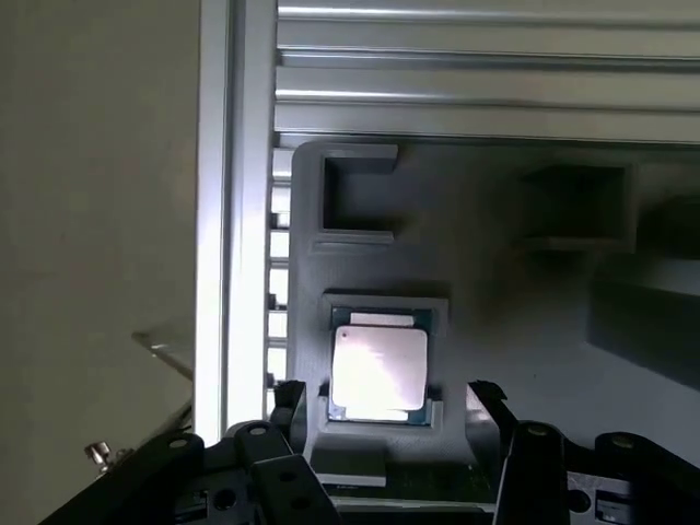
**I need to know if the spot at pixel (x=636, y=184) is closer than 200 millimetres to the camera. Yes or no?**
yes

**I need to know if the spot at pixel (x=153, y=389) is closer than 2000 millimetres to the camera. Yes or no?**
yes

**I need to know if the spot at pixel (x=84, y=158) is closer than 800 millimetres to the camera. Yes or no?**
no

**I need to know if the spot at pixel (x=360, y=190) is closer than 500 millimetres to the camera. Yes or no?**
yes

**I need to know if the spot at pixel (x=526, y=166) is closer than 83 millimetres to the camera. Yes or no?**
no

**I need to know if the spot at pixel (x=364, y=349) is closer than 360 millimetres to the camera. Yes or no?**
yes

